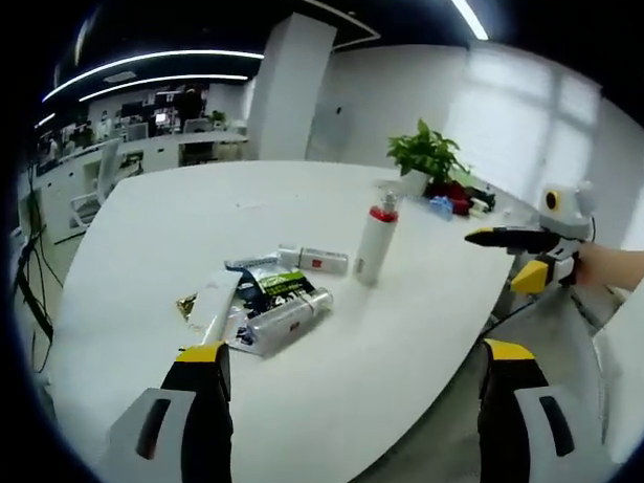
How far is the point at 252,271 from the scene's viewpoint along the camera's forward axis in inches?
13.61

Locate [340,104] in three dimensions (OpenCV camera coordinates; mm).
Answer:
(224, -2059, 2859)

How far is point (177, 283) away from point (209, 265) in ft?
0.227

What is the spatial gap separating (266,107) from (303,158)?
97.7 cm

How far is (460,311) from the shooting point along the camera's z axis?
33.2 cm

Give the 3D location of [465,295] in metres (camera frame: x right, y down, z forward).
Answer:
(0.291, 0.111, 0.374)

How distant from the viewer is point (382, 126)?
8.050 feet

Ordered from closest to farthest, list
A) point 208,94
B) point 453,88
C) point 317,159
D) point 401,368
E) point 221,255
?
point 401,368 → point 221,255 → point 453,88 → point 317,159 → point 208,94

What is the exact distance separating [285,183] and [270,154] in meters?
2.192

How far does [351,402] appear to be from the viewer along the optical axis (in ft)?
0.621

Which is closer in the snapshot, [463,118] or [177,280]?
[177,280]

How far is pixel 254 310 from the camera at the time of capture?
0.280 meters

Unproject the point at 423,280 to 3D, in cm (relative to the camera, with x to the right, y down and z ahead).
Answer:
(20.1, 7.7, 40.4)

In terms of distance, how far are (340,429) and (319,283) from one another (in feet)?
0.750

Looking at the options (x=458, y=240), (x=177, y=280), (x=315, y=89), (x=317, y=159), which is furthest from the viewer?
(x=317, y=159)

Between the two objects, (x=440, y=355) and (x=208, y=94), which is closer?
(x=440, y=355)

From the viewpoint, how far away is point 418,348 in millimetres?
261

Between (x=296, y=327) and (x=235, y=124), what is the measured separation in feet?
17.931

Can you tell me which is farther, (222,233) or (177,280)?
(222,233)

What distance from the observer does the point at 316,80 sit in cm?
232.9

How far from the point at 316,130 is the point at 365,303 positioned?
140.72 inches

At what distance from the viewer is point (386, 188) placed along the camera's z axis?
1017mm

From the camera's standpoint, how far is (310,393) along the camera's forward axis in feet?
0.640
